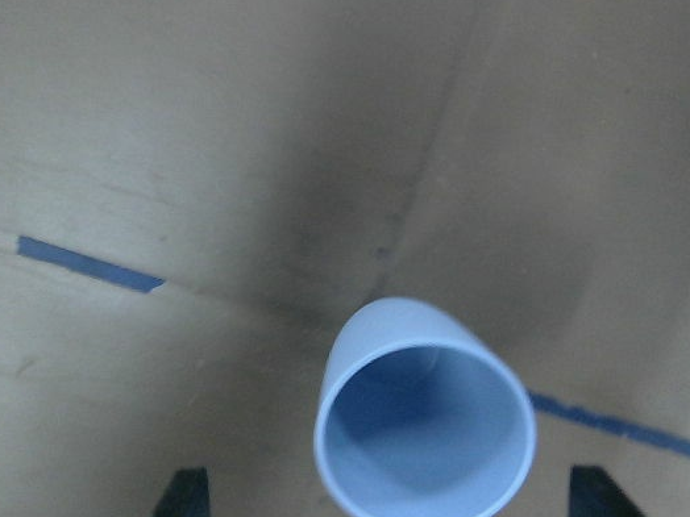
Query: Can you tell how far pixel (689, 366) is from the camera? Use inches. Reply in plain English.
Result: The distance from the camera to pixel (689, 366) is 12.8 in.
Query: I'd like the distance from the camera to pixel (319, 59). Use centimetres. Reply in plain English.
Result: Seen from the camera, pixel (319, 59) lies at a depth of 28.9 cm.
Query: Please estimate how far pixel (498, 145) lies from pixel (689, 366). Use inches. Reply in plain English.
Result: Between pixel (498, 145) and pixel (689, 366), the distance is 6.3 in.
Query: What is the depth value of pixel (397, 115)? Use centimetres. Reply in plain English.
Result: The estimated depth of pixel (397, 115) from the camera is 29.5 cm.
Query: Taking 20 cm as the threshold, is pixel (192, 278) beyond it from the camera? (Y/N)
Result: Y
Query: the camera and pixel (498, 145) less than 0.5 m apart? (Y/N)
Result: Y
